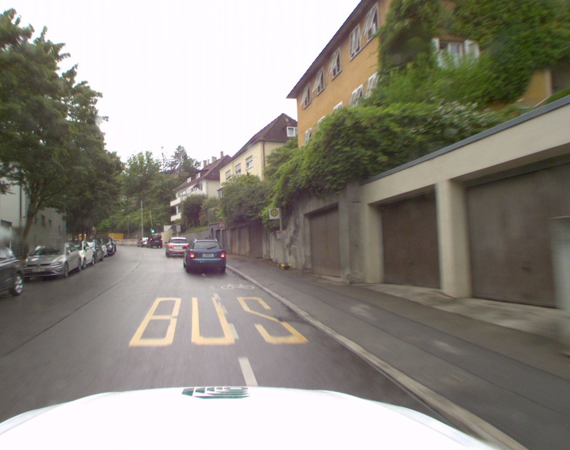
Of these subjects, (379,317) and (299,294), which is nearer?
(379,317)

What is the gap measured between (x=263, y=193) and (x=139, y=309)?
46.1 feet

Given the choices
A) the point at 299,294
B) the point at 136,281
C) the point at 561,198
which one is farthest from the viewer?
the point at 136,281

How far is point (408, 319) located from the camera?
23.3ft

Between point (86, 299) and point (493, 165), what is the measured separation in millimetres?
9008

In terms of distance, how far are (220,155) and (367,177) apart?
196ft

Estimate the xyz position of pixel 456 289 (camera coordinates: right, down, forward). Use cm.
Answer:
(323, 125, 867)

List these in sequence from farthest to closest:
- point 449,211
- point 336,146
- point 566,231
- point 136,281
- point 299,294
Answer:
point 136,281 > point 336,146 > point 299,294 > point 449,211 > point 566,231

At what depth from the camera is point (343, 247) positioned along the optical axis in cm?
1253

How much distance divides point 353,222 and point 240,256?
626 inches

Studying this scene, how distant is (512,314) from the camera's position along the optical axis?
691 centimetres

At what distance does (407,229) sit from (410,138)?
10.1 feet

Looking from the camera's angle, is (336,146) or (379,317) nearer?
(379,317)

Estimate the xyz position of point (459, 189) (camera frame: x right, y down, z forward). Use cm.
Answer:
(334, -68, 883)

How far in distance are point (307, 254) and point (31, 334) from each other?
11486 millimetres

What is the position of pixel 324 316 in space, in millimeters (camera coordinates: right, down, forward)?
(649, 1651, 7638)

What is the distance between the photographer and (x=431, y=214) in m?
9.85

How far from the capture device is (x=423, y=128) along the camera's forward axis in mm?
12299

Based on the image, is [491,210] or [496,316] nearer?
[496,316]

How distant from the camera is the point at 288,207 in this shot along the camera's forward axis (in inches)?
700

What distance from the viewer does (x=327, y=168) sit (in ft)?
40.0

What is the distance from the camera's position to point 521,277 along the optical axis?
297 inches

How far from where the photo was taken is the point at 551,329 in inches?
234
